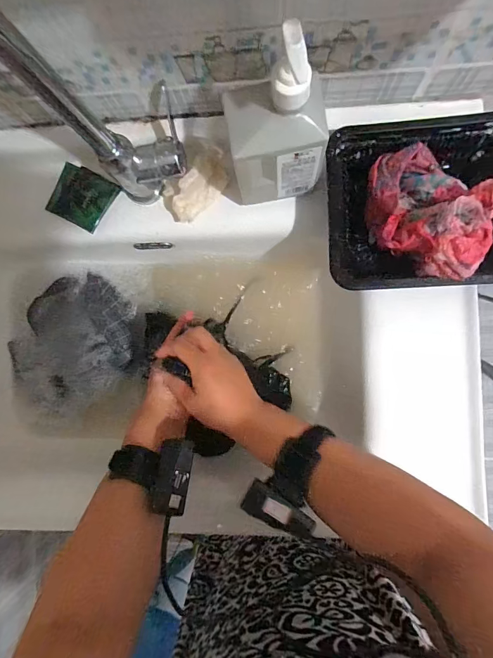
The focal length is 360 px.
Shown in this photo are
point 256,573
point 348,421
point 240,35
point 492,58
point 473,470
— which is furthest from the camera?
point 256,573

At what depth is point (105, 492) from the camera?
0.37 metres

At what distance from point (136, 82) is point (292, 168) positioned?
0.595 ft

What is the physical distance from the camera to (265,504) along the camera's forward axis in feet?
1.11

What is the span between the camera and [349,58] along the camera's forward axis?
33.9 cm

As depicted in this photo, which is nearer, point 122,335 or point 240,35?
point 240,35

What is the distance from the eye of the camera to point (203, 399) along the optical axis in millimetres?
379

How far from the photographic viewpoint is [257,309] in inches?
21.38

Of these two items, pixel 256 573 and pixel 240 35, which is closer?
pixel 240 35

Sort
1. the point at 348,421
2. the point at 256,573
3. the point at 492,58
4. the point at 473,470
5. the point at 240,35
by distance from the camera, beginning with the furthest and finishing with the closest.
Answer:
the point at 256,573
the point at 348,421
the point at 473,470
the point at 492,58
the point at 240,35

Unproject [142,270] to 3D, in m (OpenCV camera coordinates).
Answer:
(-0.158, -0.089, 0.541)

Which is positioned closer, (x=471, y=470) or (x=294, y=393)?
(x=471, y=470)

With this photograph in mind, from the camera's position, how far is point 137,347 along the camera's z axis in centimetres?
54.5

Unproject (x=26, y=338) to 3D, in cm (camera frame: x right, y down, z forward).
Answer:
(-34.1, 1.5, 55.2)

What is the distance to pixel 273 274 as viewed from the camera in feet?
1.75

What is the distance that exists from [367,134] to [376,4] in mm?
117

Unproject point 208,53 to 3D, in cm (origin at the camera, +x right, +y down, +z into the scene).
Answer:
(-3.5, -25.2, 32.5)

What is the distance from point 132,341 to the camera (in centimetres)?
54.4

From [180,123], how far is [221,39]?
0.12m

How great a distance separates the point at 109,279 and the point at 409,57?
457mm

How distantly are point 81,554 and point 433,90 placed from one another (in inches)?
22.98

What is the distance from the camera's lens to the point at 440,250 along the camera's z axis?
13.41 inches

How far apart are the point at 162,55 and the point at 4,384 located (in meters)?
0.51
